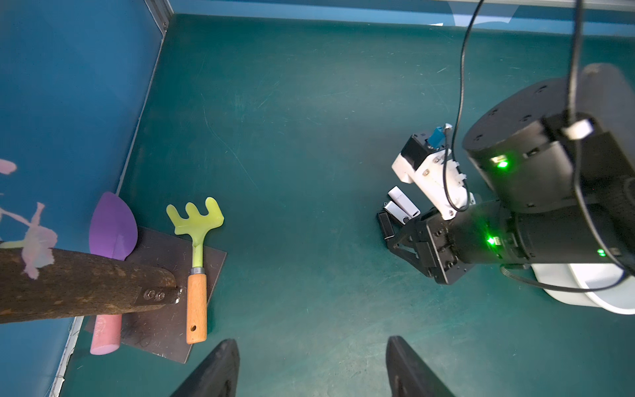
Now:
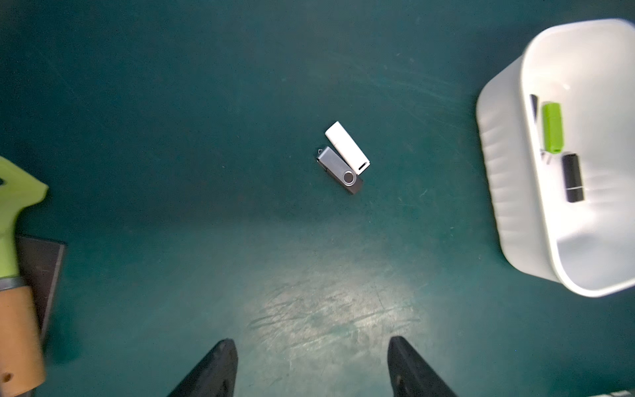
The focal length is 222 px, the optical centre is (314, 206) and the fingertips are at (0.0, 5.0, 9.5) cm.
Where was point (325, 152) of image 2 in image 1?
[389, 204]
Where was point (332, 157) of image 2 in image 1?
[394, 207]
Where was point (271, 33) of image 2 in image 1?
[353, 138]
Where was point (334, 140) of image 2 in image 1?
[395, 196]
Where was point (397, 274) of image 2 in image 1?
[449, 295]
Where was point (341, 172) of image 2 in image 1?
[400, 216]
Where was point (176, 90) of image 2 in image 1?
[298, 167]
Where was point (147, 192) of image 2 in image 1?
[276, 224]
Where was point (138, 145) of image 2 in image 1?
[274, 197]
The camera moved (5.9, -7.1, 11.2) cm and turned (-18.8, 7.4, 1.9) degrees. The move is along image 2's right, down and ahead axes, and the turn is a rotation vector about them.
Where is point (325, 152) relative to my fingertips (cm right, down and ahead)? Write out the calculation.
Match in image 1: (389, 204)
Lens distortion: small
Without the rotation = (389, 204) rotated by (18.8, -7.4, -1.9) degrees = (360, 127)
Shift in x = 360 - 325 = 35 px
Pixels from centre = 360 - 314 = 46 px
Depth = (focal length · move right - pixels from centre · move ahead) / shift = (222 · 5.9 - 46 · 11.2) / 35 = (1309.8 - 515.2) / 35 = 794.6 / 35 = 22.7 cm
Right of the camera ≈ 1.1 cm
Down from the camera ≈ -5.1 cm
From the fingertips = (right, down, depth) - fingertips = (1.1, -5.1, 22.7) - (0.0, 5.0, 9.5) = (1.1, -10.1, 13.2) cm
Between the fingers? no
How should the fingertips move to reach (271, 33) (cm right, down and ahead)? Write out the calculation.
Match in image 1: (353, 138)
Lens distortion: small
Without the rotation = (353, 138) rotated by (18.8, -7.4, -1.9) degrees = (324, 46)
Shift in x = 324 - 271 = 53 px
Pixels from centre = 324 - 314 = 10 px
Depth = (focal length · move right - pixels from centre · move ahead) / shift = (222 · 5.9 - 10 · 11.2) / 53 = (1309.8 - 112) / 53 = 1197.8 / 53 = 22.6 cm
Right of the camera ≈ -4.4 cm
Down from the camera ≈ -16.5 cm
From the fingertips = (right, down, depth) - fingertips = (-4.4, -16.5, 22.6) - (0.0, 5.0, 9.5) = (-4.4, -21.5, 13.1) cm
Between the fingers? no
